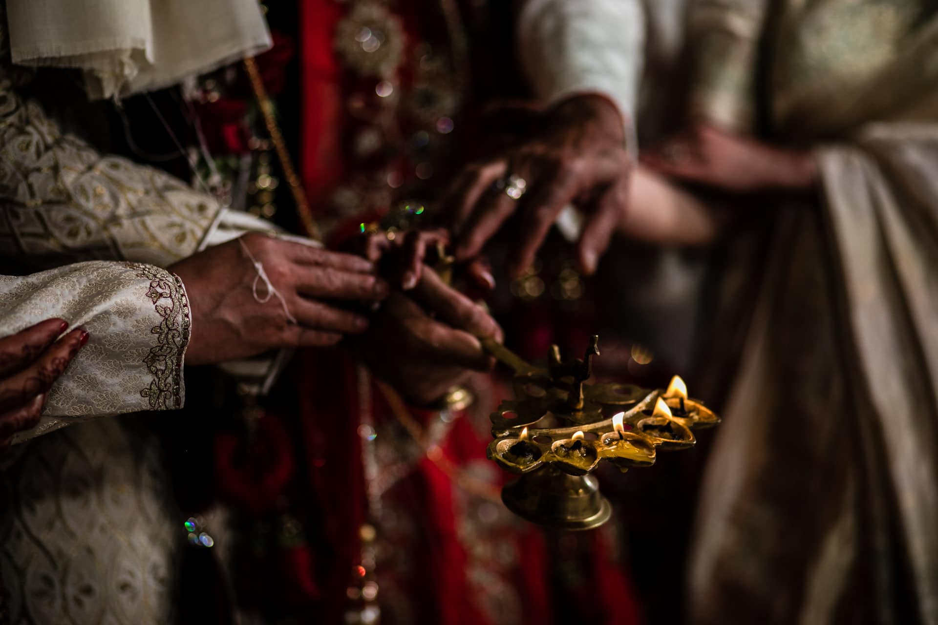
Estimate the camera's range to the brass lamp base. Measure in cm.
58.0 cm
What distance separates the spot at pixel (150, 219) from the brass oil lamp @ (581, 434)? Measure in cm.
36.4 cm
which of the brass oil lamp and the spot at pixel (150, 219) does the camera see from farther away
The spot at pixel (150, 219)
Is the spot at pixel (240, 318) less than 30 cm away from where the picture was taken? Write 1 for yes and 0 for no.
0
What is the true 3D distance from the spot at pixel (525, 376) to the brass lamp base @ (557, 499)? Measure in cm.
9.8 cm
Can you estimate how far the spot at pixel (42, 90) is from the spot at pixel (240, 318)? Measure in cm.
23.4 cm
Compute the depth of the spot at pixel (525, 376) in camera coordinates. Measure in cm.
63.7 cm
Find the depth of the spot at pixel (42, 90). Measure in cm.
66.1 cm
